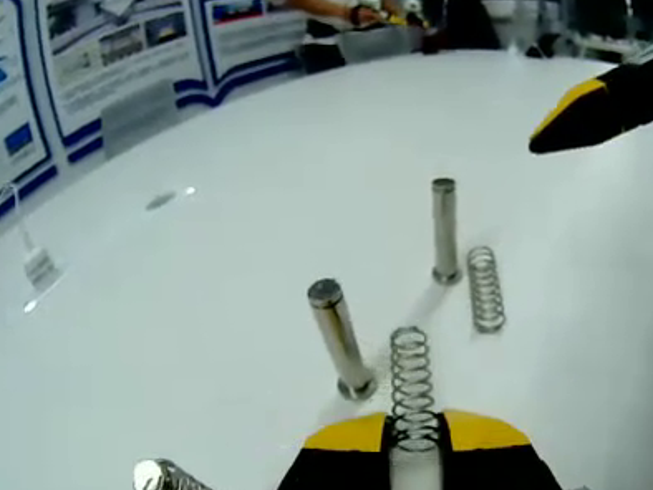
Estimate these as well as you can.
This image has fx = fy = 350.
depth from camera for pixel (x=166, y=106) Looks like 141.7 centimetres.
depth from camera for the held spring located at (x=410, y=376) Looks like 14.0 centimetres.
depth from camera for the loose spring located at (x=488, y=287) Looks like 16.5 centimetres.
